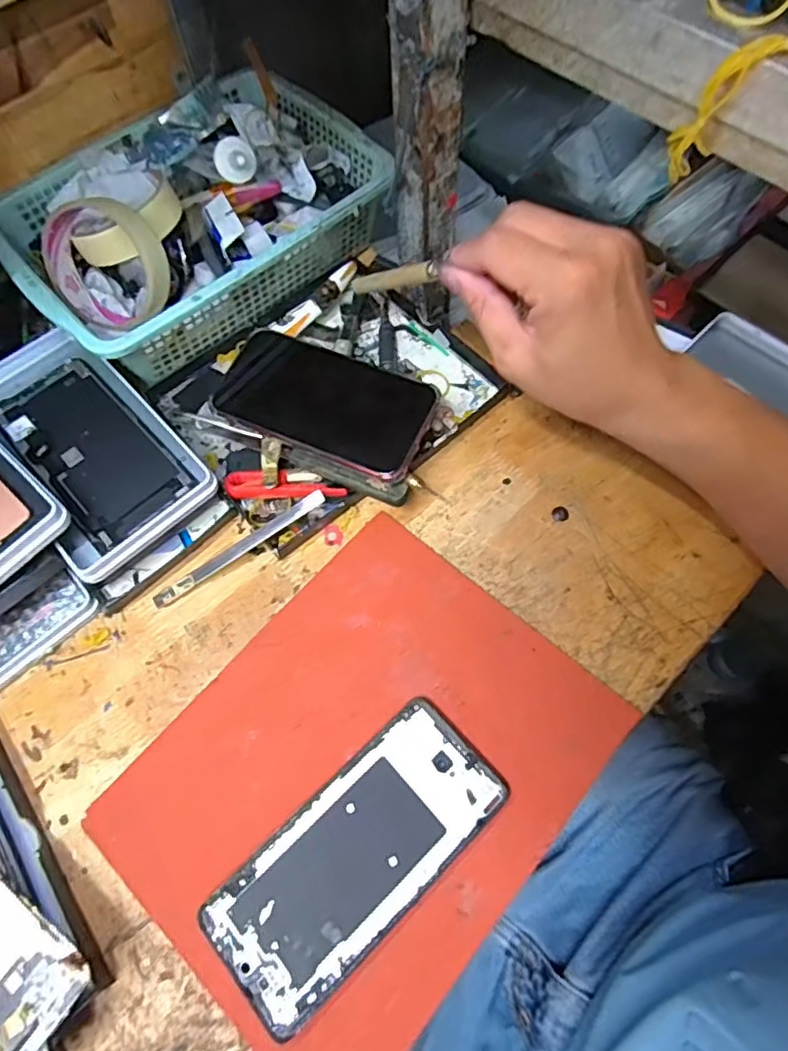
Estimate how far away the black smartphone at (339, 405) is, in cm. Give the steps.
Edges: (229, 369), (422, 439)
Real size across the line of sight ≈ 14.0 cm
Apparent size = √((422 − 229)² + (439 − 369)²) = 205 px
Focal length ≈ 600 px
Depth = focal length × real size ÷ apparent size = 600 × 14.0 ÷ 205 = 41.0 cm
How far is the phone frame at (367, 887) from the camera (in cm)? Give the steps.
Edges: (471, 747), (235, 982)
Real size across the line of sight ≈ 17.4 cm
Apparent size = √((471 − 235)² + (982 − 747)²) = 333 px
Depth = focal length × real size ÷ apparent size = 600 × 17.4 ÷ 333 = 31.4 cm
